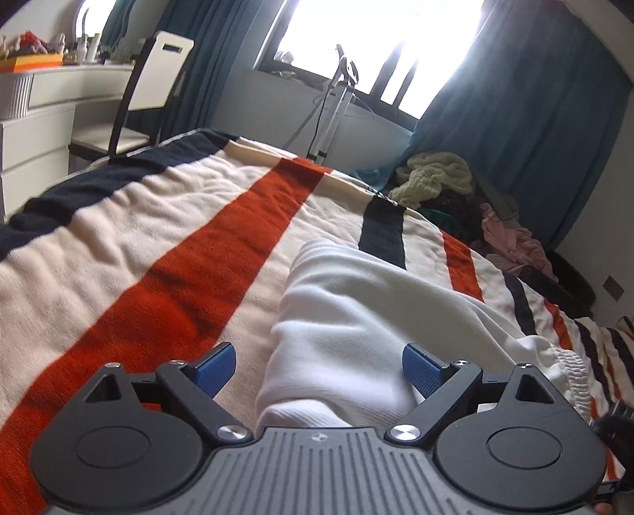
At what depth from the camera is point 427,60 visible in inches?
58.09

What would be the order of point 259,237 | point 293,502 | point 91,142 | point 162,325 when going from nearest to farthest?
point 293,502 → point 162,325 → point 259,237 → point 91,142

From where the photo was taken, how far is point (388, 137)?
1.659 m

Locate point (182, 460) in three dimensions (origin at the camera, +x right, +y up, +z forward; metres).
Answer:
(-0.029, -0.038, 0.048)

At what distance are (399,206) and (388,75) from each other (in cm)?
144.7

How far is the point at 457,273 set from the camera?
2.093ft

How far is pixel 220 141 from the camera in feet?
1.924

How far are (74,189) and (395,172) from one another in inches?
63.38

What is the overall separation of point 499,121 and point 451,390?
6.572 feet

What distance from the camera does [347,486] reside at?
4.5cm

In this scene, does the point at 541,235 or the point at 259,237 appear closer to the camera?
the point at 259,237

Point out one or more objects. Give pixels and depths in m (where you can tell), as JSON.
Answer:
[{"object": "striped bed cover", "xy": [159, 246], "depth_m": 0.259}, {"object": "chair", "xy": [151, 87], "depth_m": 0.979}, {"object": "white garment", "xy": [357, 309]}]

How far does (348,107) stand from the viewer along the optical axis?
157.7 centimetres

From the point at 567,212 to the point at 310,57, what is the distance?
2181 mm

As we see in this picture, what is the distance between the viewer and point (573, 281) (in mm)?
1486

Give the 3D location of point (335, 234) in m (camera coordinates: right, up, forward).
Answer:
(0.023, 0.073, 0.531)

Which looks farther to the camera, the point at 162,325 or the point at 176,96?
the point at 176,96

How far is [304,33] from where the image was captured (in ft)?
4.877
